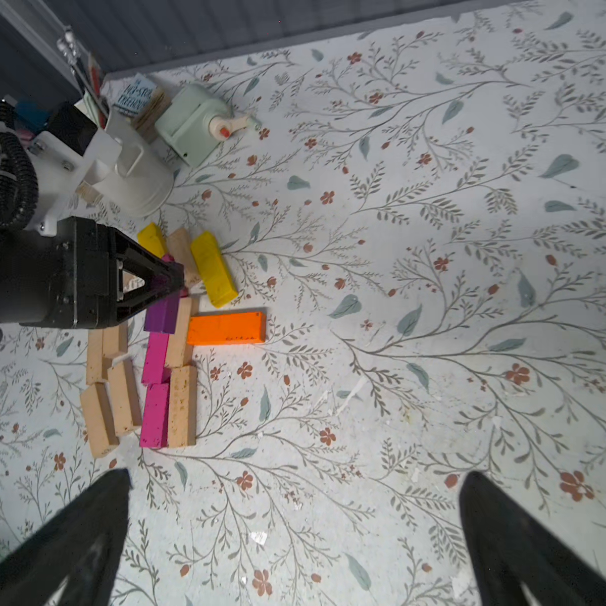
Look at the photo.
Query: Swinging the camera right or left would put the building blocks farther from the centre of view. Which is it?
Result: right
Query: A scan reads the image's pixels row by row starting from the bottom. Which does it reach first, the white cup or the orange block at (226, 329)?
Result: the orange block
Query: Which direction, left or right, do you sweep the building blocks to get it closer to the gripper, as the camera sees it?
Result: right
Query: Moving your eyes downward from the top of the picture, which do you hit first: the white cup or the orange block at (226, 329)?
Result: the white cup
